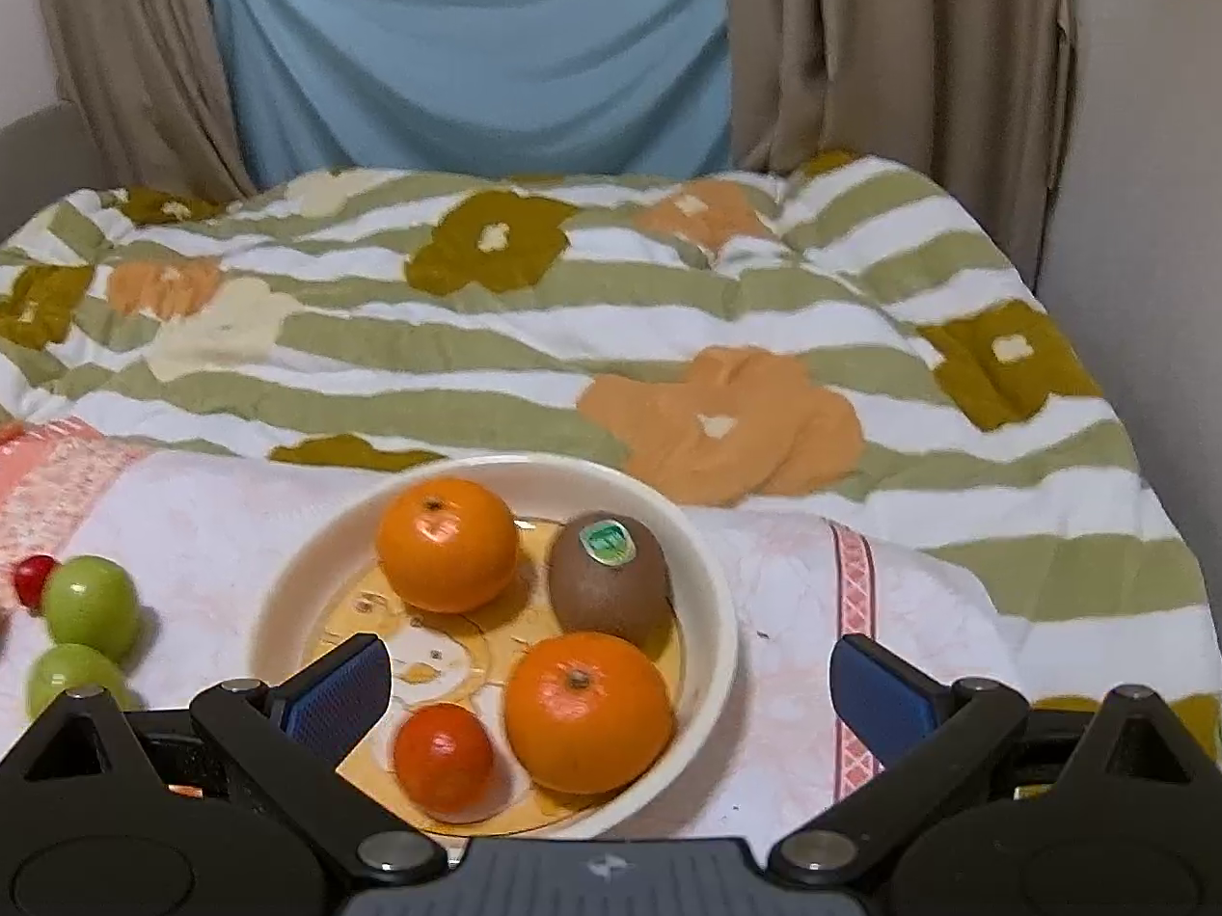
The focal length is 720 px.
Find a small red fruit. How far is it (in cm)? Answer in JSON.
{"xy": [32, 579], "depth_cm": 31.5}
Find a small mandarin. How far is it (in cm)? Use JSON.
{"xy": [442, 762], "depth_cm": 22.4}
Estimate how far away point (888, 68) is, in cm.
98.4
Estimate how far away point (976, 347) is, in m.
0.766
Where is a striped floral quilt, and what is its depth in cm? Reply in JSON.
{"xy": [555, 341], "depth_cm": 82.1}
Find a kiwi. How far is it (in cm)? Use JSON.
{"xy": [610, 577], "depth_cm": 27.7}
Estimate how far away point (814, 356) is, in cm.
74.2
